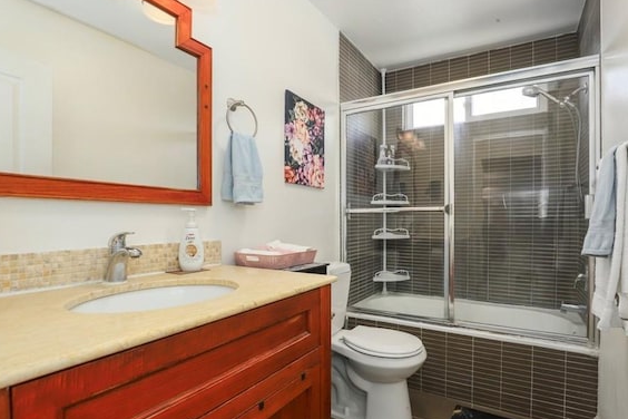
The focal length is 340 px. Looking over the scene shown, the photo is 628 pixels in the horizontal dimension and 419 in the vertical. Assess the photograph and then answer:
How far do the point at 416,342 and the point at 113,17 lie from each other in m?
1.91

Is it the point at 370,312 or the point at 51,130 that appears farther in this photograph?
the point at 370,312

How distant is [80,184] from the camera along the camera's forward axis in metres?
1.09

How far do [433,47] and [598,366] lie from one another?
97.2 inches

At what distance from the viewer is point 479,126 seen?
8.51 ft

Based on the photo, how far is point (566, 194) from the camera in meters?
2.33

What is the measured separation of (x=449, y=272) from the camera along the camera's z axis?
2376 mm

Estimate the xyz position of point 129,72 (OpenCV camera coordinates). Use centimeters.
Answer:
(-65, -48, 126)

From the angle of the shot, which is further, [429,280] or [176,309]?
[429,280]

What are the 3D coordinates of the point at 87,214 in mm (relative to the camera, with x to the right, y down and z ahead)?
(-712, 17, 1116)

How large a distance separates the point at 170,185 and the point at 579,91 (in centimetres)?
234

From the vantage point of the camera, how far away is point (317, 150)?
232 centimetres

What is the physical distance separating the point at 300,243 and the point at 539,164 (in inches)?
73.8

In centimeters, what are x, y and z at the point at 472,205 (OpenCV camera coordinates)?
(122, -3, 258)

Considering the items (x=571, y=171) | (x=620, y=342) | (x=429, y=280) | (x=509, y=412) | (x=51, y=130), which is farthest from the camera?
(x=429, y=280)

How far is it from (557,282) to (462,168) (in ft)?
3.51

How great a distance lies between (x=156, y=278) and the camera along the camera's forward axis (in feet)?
3.94

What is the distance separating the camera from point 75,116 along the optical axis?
110 centimetres

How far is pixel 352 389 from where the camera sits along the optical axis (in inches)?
74.3

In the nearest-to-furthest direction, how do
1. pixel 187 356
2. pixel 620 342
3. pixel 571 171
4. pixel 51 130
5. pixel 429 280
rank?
pixel 187 356
pixel 51 130
pixel 620 342
pixel 571 171
pixel 429 280

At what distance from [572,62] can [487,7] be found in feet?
2.34

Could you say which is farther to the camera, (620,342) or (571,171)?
(571,171)

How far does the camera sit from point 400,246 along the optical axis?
2977 millimetres
